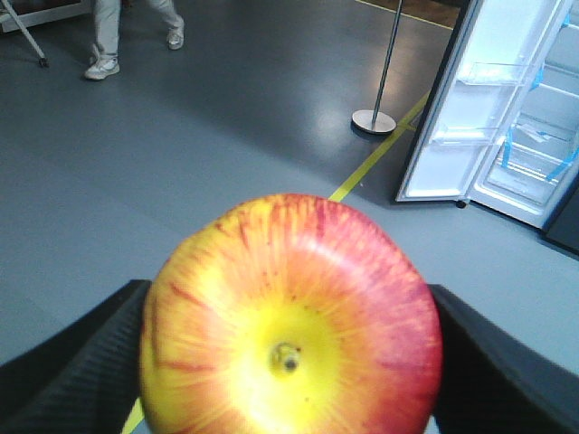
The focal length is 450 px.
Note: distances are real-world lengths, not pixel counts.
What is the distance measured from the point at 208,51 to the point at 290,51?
0.655 metres

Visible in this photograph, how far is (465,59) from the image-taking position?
1.622 metres

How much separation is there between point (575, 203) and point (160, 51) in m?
2.664

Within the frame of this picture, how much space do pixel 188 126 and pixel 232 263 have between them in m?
2.426

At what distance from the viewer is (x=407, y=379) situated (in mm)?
95

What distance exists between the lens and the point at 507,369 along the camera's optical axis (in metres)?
0.080

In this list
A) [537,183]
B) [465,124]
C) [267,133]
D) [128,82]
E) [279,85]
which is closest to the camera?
[465,124]

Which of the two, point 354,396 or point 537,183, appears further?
point 537,183

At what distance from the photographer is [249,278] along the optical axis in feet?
0.322

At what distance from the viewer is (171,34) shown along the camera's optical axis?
10.456 feet

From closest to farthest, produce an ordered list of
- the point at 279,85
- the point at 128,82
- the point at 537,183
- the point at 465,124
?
1. the point at 465,124
2. the point at 537,183
3. the point at 128,82
4. the point at 279,85

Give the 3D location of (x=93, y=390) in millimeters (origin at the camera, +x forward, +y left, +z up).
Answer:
(83, 36, -34)

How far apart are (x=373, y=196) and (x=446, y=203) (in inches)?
14.25

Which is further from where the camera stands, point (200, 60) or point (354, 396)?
point (200, 60)

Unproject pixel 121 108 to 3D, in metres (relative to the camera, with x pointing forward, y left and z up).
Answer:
(2.485, 0.923, 0.530)

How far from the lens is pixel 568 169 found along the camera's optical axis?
75.12 inches

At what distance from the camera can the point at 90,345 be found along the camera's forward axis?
0.084 metres

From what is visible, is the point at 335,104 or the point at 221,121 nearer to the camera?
the point at 221,121

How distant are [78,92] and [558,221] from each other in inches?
99.76

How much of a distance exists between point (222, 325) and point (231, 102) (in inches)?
106.62

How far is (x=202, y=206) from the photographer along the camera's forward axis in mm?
1918

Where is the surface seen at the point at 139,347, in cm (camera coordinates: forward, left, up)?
(9.9, 3.3, -3.2)

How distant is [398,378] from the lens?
0.310ft
